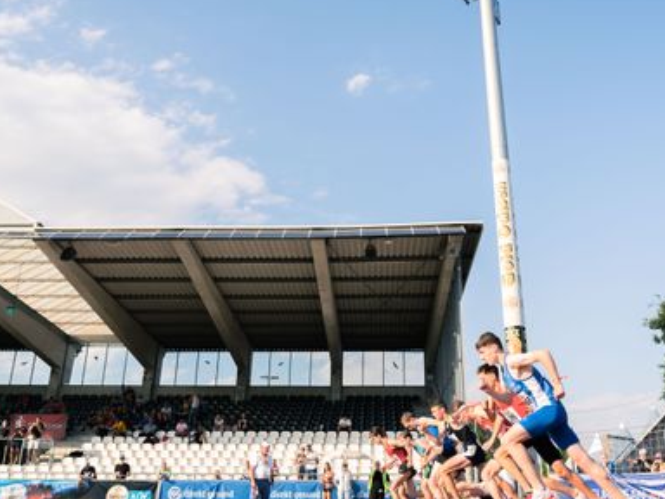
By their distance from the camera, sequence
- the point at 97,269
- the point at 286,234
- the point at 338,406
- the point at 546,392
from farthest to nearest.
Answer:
the point at 338,406 > the point at 97,269 > the point at 286,234 > the point at 546,392

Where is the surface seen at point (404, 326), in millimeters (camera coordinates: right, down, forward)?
(4007, 4262, 36667)

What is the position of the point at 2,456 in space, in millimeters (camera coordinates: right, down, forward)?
(-13021, 8180, 27528)

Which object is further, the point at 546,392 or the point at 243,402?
the point at 243,402

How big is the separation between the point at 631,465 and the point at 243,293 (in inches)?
740

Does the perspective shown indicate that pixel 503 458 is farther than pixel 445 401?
No

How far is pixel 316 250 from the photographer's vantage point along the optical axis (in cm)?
2747

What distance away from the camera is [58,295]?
33831mm

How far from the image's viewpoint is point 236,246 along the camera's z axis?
28.1 m

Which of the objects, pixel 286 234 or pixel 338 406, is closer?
pixel 286 234

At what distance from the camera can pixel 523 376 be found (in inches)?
249

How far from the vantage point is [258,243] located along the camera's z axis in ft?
90.4

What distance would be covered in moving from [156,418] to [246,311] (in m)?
6.91

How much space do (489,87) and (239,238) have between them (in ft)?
36.3

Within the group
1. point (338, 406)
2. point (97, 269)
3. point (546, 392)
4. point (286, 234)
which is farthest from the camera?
point (338, 406)

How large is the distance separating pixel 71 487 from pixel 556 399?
55.9ft

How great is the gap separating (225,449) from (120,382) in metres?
14.1

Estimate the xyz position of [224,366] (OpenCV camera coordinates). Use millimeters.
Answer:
(-6342, 6892, 39964)

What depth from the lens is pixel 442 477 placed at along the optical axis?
10023 millimetres

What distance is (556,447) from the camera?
6.71 metres

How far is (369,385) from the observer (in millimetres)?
39031

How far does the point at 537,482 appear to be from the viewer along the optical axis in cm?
684

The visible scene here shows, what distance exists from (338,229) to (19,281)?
1645cm
